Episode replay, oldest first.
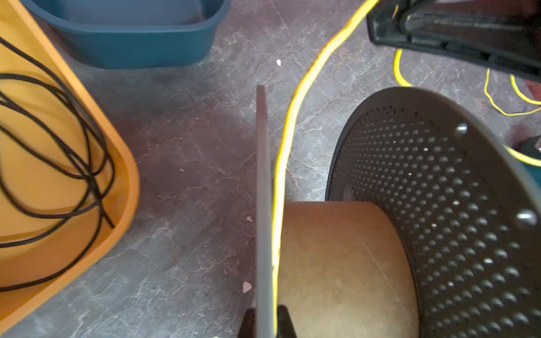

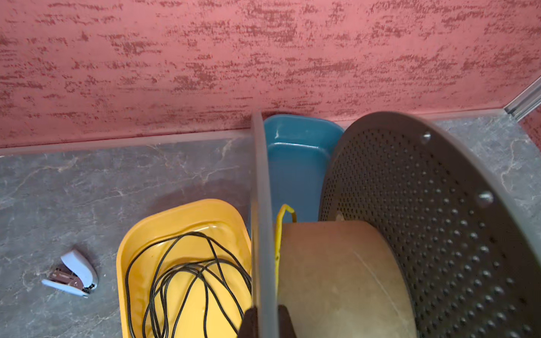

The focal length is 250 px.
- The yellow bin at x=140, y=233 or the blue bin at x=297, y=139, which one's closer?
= yellow bin
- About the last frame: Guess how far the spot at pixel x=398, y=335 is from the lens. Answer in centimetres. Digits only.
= 9.7
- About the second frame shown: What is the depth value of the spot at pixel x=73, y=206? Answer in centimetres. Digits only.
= 40.3
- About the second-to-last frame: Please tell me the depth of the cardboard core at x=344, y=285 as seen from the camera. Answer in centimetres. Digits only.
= 10.2
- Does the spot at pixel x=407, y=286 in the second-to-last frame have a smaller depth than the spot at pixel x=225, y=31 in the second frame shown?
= Yes
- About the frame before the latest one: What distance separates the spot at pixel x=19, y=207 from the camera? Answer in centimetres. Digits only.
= 19.4
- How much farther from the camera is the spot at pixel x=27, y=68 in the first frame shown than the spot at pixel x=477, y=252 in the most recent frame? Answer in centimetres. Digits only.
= 14.5
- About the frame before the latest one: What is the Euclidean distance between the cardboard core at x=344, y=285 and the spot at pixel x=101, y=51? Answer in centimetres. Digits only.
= 24.4
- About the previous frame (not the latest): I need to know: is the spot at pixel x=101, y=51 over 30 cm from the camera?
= No
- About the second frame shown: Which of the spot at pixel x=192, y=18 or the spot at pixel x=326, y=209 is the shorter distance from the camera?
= spot at pixel x=326, y=209
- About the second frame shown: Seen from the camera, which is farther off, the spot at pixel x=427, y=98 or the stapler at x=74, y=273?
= spot at pixel x=427, y=98
